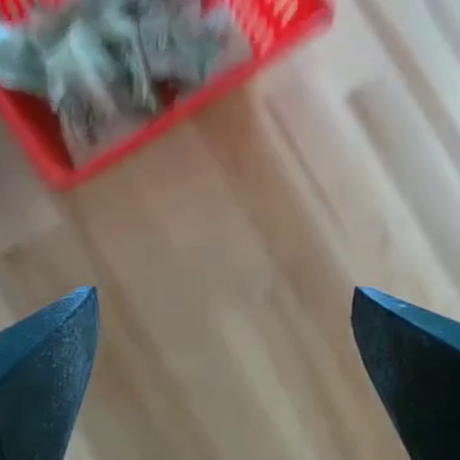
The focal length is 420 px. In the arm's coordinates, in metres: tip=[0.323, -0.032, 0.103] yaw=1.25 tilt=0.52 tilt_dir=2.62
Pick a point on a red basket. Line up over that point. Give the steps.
Red basket: at (277, 23)
Spot straight below the gripper: (185, 297)
Gap right in the image ≈ 0.043 m
Gap up in the image ≈ 0.138 m
Image right, in the arm's axes = (cos(yaw), sin(yaw)) = (cos(1.25), sin(1.25)) = (0.315, 0.949)
Image up, in the arm's axes = (-sin(yaw), cos(yaw)) = (-0.949, 0.315)
Move = gap right × image right + gap up × image up = 0.043 × (0.315, 0.949) + 0.138 × (-0.949, 0.315) = (-0.117, 0.084) m
Target = tip + move = (0.323, -0.032) + (-0.117, 0.084) = (0.206, 0.052) m
Length of the move = √((-0.117)² + 0.084²) = 0.144 m
Already lined up (within 0.02 m)? 0.144 ≥ 0.02, so no
